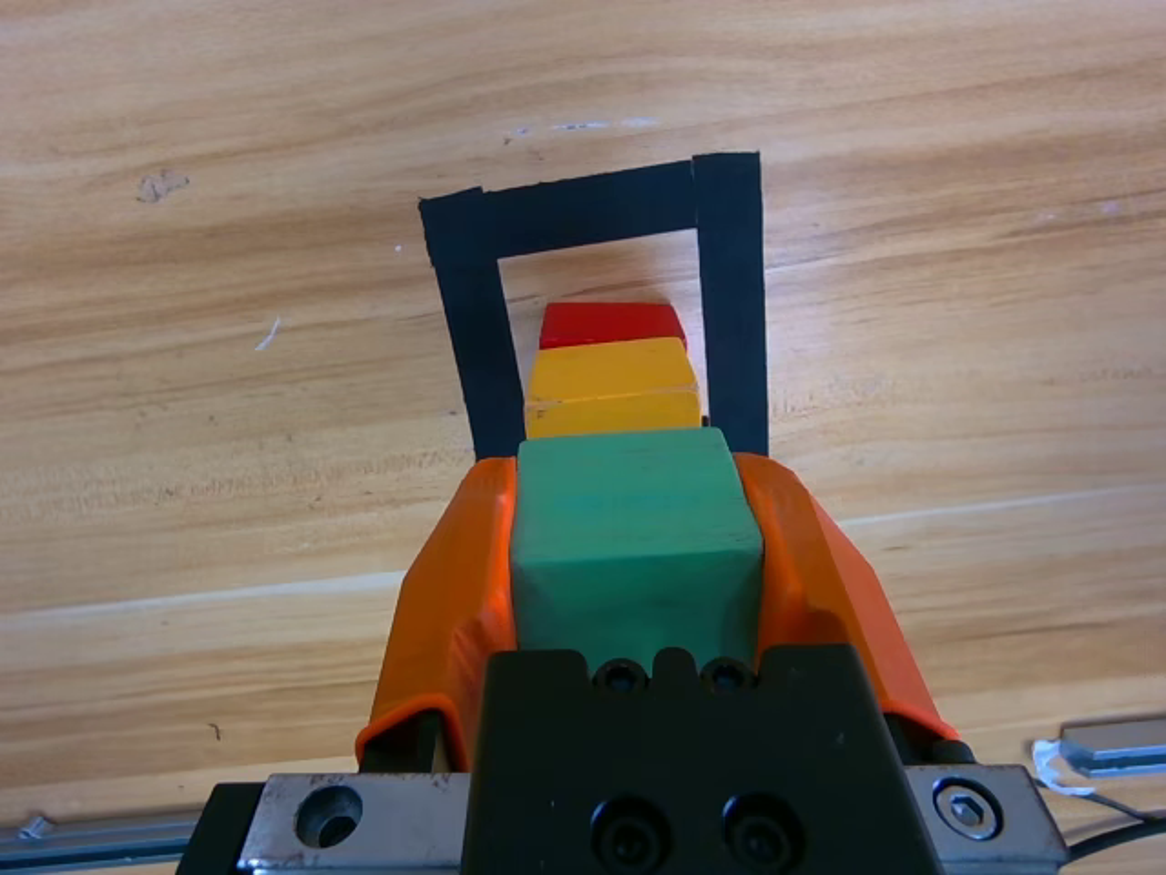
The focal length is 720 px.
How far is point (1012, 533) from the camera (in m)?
0.262
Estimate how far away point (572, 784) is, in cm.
6.7
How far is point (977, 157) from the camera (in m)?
0.209
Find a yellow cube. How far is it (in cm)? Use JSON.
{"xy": [629, 383], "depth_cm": 15.5}
